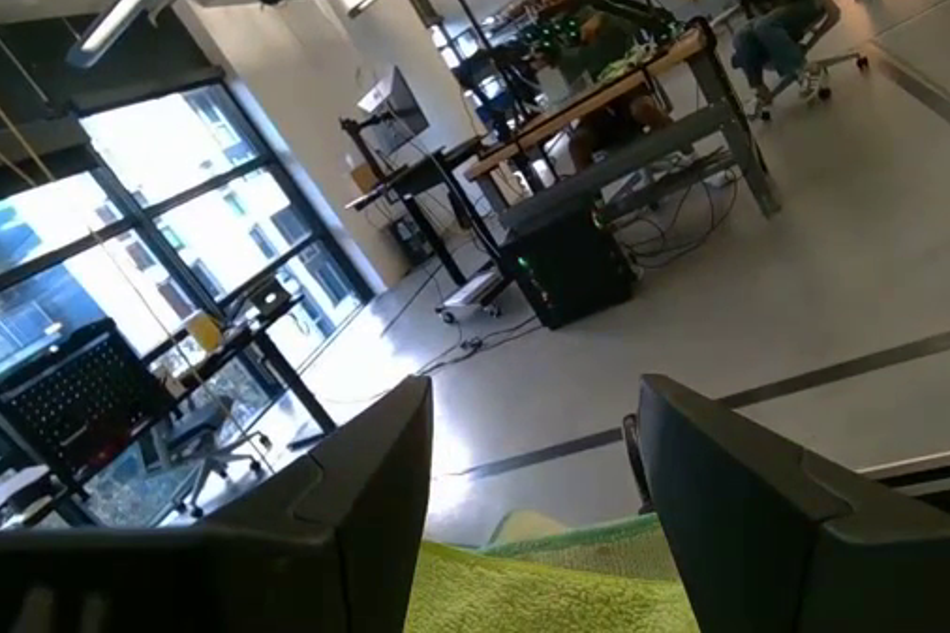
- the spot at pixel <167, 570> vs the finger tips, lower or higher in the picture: lower
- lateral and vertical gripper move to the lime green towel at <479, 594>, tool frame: left 0.011 m, down 0.099 m
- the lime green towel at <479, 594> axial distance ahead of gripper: 0.051 m
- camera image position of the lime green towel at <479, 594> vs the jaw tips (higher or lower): lower
